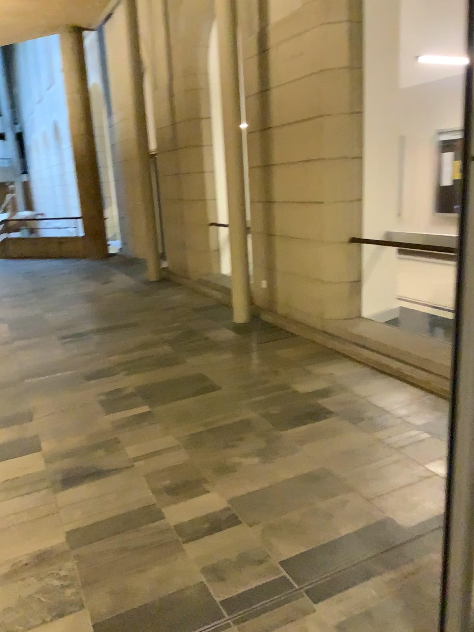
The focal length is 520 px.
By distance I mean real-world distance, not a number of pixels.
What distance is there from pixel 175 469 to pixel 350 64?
3.83m

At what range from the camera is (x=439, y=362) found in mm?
4066

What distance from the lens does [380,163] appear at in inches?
197

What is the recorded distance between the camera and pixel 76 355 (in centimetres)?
486

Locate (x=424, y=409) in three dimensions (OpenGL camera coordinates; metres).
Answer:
(1.25, -0.67, -3.48)

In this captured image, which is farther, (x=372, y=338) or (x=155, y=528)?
(x=372, y=338)

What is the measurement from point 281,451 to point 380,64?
379cm

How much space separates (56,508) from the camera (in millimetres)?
2598

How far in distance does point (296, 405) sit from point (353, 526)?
133 cm

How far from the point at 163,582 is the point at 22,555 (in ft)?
2.19

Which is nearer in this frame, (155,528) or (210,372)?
(155,528)

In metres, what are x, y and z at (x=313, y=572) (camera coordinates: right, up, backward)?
(0.31, -1.05, -2.09)

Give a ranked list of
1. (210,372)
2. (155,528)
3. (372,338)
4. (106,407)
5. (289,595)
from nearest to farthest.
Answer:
(289,595), (155,528), (106,407), (210,372), (372,338)

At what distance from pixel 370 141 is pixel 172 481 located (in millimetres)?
3605

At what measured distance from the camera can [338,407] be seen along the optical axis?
358 cm

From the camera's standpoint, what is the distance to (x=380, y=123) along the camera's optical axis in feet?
16.3

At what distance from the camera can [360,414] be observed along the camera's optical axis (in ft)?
11.3

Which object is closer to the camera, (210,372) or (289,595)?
(289,595)

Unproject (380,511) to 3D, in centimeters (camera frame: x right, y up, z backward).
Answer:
(68, -95, -245)

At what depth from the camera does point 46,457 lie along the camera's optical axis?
3111 millimetres

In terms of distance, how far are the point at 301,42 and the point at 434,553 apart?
438 cm

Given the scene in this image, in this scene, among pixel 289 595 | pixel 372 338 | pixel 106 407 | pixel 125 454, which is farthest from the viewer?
pixel 372 338

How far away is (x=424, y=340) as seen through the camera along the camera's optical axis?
14.9ft
